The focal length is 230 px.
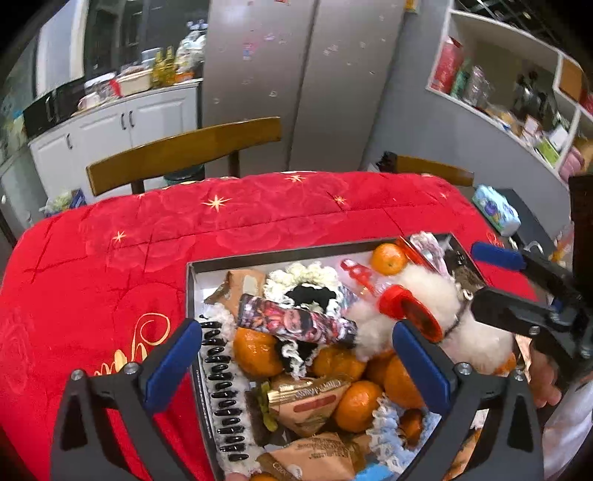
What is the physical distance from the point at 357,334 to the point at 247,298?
0.072 meters

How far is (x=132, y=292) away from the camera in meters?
0.174

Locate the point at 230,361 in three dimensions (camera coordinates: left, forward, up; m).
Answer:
(0.044, 0.133, -0.071)

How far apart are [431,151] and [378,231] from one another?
887 millimetres

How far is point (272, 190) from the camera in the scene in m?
0.304

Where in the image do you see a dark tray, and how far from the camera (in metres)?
(281, 255), 0.189 metres

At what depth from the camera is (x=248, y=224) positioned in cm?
25.8

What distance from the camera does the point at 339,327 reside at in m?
0.133

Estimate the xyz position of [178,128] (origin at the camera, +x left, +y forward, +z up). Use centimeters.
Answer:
(72.3, 109.3, 76.3)

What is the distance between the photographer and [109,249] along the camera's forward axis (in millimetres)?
198

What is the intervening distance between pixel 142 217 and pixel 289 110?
92.2 centimetres

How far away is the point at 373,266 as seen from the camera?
0.213 meters

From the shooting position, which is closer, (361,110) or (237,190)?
(237,190)

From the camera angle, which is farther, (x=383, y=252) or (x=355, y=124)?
(x=355, y=124)

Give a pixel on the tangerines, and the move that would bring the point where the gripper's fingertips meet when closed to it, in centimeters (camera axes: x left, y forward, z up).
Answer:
[256,351], offset (2.4, -0.6, -2.3)

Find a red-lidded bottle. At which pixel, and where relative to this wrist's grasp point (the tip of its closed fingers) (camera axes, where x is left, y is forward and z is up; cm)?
[403,310], offset (-6.8, 0.0, -0.2)

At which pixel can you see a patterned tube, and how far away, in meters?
[296,322], 0.120 meters

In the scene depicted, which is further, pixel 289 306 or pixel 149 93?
pixel 149 93

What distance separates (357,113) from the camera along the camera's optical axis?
39.25 inches

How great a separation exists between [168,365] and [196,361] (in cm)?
6.2

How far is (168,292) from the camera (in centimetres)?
18.4

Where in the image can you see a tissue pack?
[497, 211]
